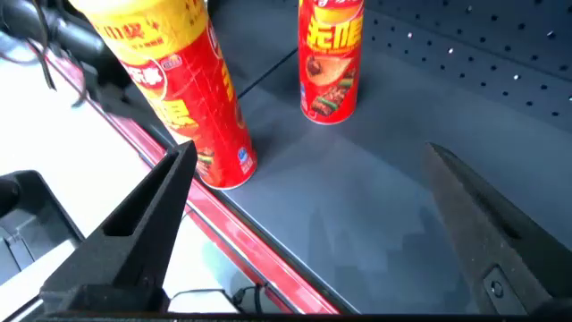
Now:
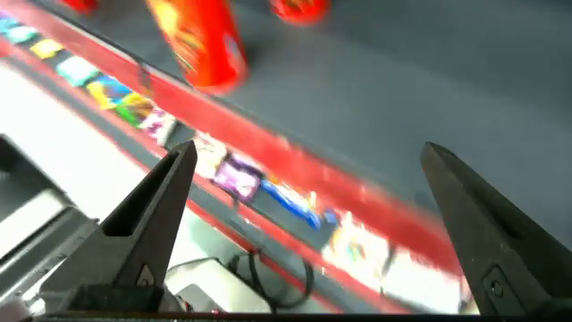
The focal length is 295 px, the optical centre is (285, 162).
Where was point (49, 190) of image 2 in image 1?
[66, 236]
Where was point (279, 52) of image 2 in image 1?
[296, 154]
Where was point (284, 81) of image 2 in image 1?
[297, 192]
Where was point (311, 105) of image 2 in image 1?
[321, 227]
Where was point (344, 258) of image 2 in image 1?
out of view
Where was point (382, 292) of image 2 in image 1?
out of view
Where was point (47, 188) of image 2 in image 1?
[64, 233]
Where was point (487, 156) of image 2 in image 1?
out of view
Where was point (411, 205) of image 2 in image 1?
out of view
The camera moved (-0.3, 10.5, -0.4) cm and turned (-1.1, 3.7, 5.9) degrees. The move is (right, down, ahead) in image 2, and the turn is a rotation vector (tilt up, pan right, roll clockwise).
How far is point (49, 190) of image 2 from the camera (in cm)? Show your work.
Match in image 1: (66, 236)
Lens distortion: small
With the camera's turn undone = (66, 236) rotated by (1.1, -3.7, -5.9) degrees = (45, 258)
Shift in y = 258 - 190 = 68 px
Pixels from centre = 258 - 162 = 96 px
Depth = (focal length · move down - pixels from centre · move ahead) / shift = (295 · 10.5 - 96 · (-0.4)) / 68 = (3097.5 - (-38.4)) / 68 = 3135.9 / 68 = 46.1 cm
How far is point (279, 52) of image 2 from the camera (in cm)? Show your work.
Match in image 1: (296, 154)
Lens distortion: small
With the camera's turn undone = (296, 154) rotated by (1.1, -3.7, -5.9) degrees = (276, 148)
Shift in y = 148 - 52 = 96 px
Pixels from centre = 148 - 162 = -14 px
Depth = (focal length · move down - pixels from centre · move ahead) / shift = (295 · 10.5 - (-14) · (-0.4)) / 96 = (3097.5 - 5.6) / 96 = 3091.9 / 96 = 32.2 cm
